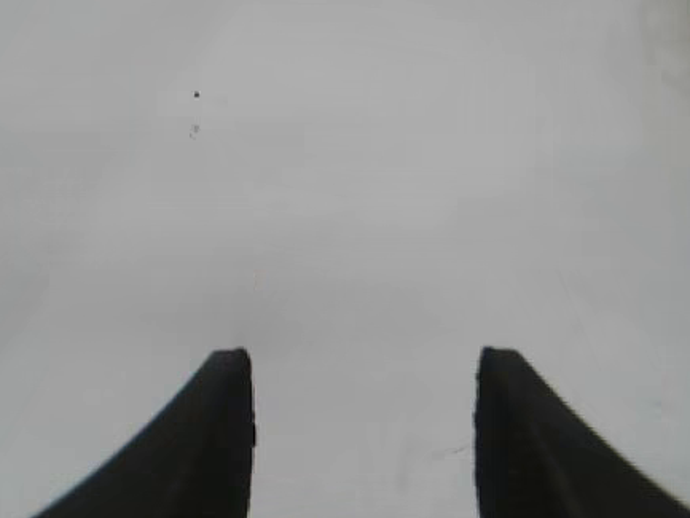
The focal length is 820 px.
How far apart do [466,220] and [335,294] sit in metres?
0.067

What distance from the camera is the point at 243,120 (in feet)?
1.288

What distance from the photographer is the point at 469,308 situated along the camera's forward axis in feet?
1.131

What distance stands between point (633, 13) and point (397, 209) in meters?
0.162

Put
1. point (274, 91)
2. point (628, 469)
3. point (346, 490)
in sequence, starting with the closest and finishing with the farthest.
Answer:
point (628, 469), point (346, 490), point (274, 91)

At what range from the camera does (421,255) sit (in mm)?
356

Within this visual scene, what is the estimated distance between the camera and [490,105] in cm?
38.7

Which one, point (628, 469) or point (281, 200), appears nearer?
point (628, 469)

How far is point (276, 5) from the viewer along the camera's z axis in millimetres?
421

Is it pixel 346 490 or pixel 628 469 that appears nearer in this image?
pixel 628 469

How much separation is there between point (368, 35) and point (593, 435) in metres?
0.340

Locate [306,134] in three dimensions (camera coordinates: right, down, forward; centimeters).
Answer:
(-1.8, -5.9, 38.6)

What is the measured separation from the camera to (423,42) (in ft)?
1.330

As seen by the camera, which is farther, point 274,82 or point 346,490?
point 274,82

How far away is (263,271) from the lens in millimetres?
359

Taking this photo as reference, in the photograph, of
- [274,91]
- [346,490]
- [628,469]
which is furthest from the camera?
[274,91]

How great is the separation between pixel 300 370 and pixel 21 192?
0.158m

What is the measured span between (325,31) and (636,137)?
0.525 ft

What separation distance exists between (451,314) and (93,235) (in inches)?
6.43

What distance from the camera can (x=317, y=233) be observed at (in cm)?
36.4

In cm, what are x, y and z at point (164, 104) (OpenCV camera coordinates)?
(-8.7, -7.5, 40.0)

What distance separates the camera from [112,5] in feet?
1.408

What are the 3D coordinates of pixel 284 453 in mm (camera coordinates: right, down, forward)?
(-23, 76, 326)
